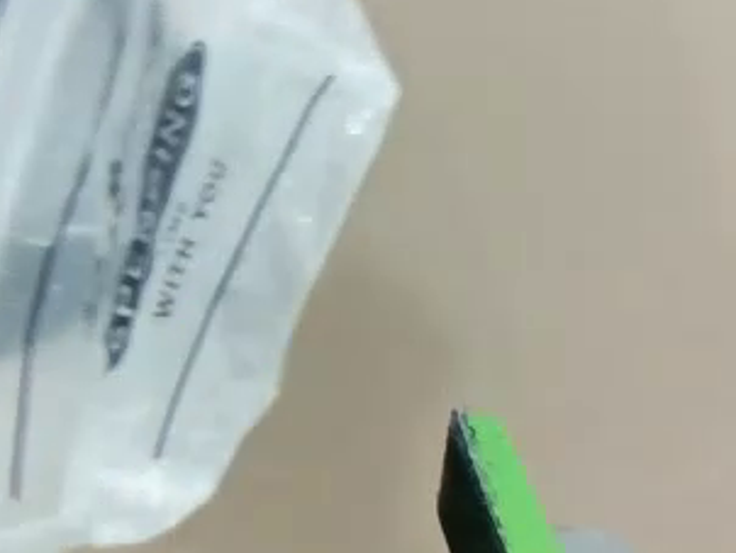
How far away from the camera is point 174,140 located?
380 mm

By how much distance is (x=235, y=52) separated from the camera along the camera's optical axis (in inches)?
16.92

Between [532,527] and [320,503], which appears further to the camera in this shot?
[320,503]

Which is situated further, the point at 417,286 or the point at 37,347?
the point at 417,286

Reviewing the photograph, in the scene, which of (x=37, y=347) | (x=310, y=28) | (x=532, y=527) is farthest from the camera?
(x=310, y=28)

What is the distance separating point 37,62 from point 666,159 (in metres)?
0.368

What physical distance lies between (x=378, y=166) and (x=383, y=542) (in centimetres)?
19.9

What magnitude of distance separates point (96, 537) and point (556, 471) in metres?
0.247

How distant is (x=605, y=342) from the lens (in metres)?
0.471

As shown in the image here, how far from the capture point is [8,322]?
0.228 metres

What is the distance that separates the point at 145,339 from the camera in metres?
0.451

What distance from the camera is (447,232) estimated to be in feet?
1.528

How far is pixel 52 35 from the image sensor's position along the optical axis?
0.703 feet

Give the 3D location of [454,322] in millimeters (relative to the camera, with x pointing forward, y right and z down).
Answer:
(464, 46, 24)

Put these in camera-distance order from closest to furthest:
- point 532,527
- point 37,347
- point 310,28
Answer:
1. point 532,527
2. point 37,347
3. point 310,28

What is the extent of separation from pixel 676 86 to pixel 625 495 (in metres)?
0.229

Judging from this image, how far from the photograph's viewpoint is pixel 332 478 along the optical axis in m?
0.456

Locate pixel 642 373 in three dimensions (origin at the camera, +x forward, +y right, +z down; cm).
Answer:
(47.2, 15.3, 5.4)

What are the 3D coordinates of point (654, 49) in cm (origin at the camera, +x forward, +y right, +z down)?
(47.9, 16.8, -12.7)

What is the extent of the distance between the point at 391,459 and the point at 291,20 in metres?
0.234

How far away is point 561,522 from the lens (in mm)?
466

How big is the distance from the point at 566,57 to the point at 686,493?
25.2 centimetres

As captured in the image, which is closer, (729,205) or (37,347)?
(37,347)
